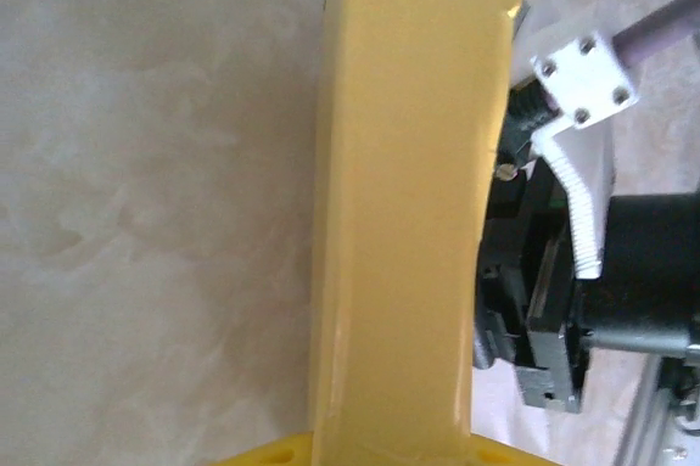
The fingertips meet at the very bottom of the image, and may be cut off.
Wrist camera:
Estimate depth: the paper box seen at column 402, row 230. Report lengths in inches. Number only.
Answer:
2.7
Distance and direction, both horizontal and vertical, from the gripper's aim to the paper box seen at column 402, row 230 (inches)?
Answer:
right 0.1; up 1.9
